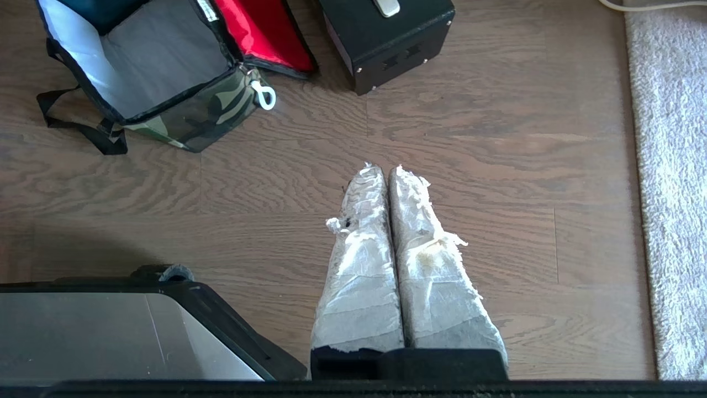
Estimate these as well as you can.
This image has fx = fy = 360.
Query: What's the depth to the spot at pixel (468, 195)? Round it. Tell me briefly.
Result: Somewhere near 0.61 meters.
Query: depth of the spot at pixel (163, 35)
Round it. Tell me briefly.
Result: Somewhere near 0.66 meters.
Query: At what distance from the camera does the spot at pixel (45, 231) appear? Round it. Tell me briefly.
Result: I'd estimate 0.64 meters.
